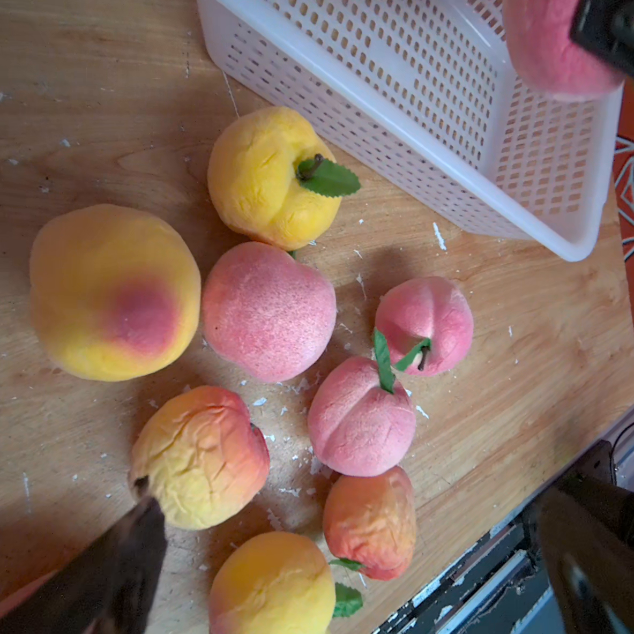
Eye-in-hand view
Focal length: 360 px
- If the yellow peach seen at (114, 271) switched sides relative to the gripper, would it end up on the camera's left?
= no
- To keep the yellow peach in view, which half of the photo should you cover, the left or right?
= right
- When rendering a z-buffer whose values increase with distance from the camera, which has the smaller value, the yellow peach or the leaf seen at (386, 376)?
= the yellow peach
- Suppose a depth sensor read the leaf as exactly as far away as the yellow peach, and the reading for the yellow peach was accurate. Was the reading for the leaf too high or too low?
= too low
